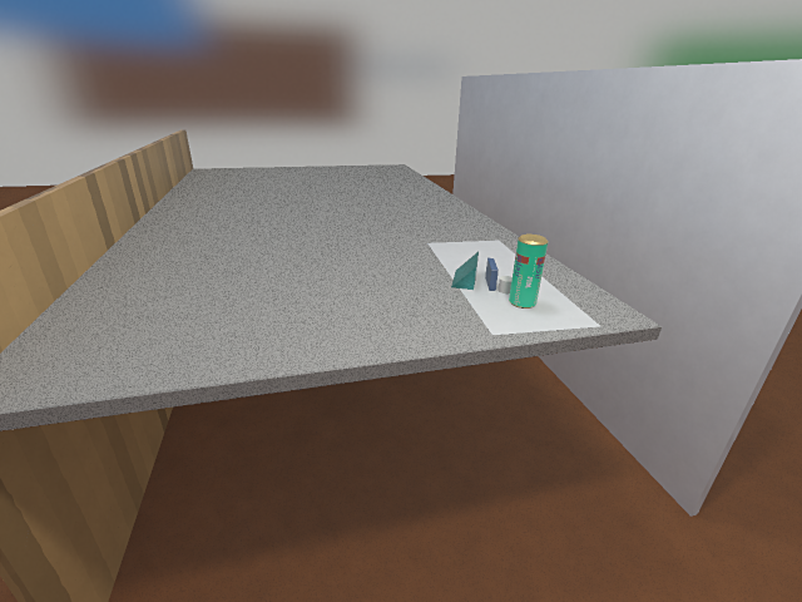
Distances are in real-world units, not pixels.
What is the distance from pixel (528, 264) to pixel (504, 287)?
around 11 centimetres

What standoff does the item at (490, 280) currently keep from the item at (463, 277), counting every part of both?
around 2 centimetres

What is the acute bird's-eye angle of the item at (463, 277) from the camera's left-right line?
around 77 degrees

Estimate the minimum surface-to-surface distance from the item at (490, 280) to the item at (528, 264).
around 4 centimetres

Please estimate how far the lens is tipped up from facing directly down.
around 63 degrees

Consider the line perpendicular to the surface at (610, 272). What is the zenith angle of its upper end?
around 90 degrees

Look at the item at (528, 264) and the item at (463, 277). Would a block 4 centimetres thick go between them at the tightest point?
yes

